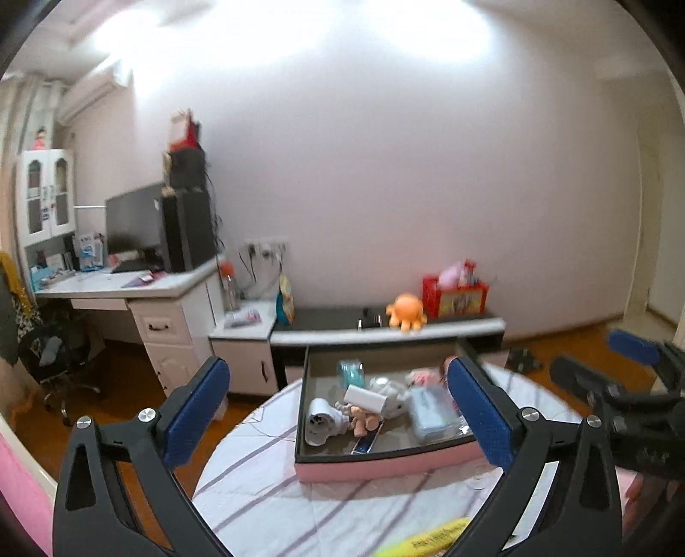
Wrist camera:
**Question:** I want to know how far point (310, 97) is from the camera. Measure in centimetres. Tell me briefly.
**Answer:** The depth of point (310, 97) is 113.0 centimetres.

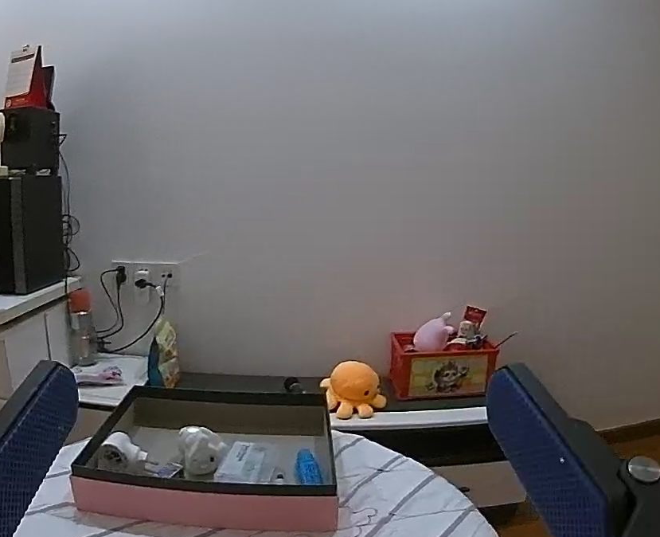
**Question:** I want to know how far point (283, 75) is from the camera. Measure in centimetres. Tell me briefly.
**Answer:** The depth of point (283, 75) is 152.8 centimetres.

